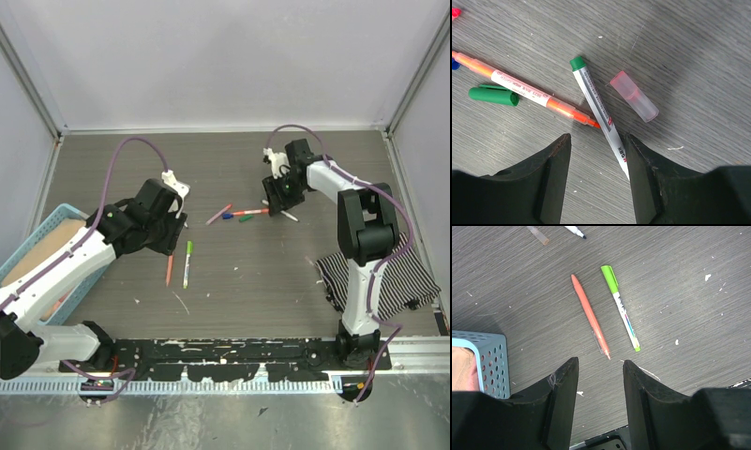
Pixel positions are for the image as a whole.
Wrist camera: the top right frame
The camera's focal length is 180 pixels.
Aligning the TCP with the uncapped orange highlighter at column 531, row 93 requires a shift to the left.
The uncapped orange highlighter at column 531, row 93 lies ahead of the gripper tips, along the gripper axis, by 2 cm.
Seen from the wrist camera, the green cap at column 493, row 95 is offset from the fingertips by 8 cm left.
